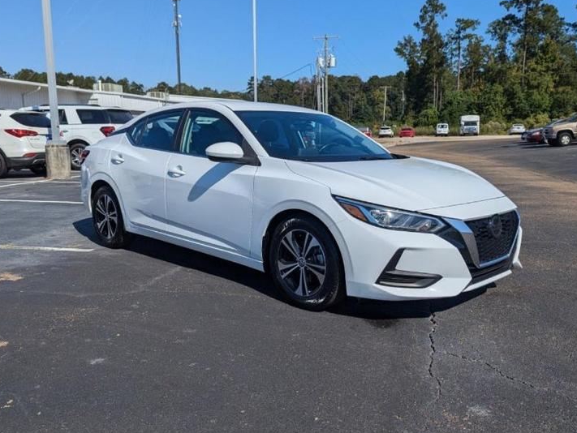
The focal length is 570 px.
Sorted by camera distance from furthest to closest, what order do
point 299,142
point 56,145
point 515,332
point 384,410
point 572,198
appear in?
point 56,145
point 572,198
point 299,142
point 515,332
point 384,410

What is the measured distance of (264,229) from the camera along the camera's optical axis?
14.9 ft

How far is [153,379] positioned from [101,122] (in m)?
14.1

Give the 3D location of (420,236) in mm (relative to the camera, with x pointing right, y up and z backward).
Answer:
(891, -134, -3795)

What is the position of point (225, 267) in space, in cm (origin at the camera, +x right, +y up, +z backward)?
(-62, -51, -560)

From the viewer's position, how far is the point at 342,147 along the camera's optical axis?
5.19 m

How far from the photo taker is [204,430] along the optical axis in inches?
108

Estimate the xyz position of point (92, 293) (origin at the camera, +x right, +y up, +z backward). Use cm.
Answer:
(-165, -65, -486)

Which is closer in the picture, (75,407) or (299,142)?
(75,407)

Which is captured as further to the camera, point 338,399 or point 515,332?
point 515,332

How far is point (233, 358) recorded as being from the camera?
3.53 m

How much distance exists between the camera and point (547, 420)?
9.08ft

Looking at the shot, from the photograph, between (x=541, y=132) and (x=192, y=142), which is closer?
(x=192, y=142)

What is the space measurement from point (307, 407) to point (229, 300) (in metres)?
1.81

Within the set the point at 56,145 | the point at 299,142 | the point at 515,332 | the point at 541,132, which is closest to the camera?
the point at 515,332

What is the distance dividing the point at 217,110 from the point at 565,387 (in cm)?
365

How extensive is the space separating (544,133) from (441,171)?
32.8 meters

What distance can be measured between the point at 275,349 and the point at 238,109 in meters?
2.43

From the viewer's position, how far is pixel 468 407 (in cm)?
291

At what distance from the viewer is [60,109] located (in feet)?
51.4

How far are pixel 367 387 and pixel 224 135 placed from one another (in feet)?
9.07

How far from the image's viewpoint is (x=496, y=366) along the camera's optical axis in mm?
3383

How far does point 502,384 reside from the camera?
3146mm
